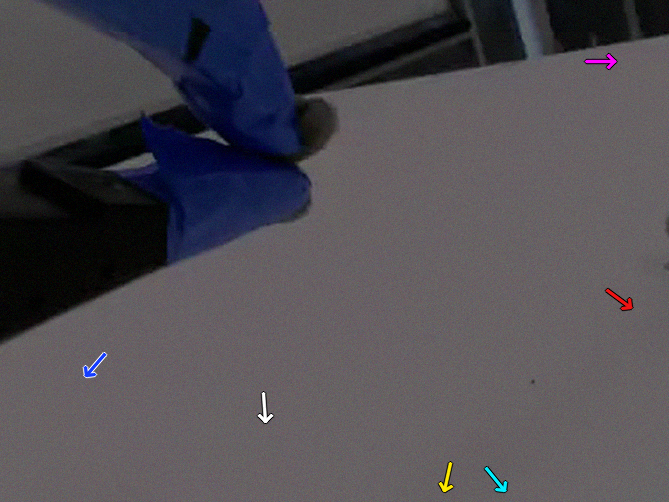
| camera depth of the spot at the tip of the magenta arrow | 15.9 inches. |
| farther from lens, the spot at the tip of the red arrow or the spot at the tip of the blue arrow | The spot at the tip of the blue arrow. |
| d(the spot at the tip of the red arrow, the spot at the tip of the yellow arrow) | 2.5 inches. |
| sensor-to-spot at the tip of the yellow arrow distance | 4.9 inches. |
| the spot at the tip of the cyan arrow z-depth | 4.7 inches. |
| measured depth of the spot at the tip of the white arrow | 6.5 inches. |
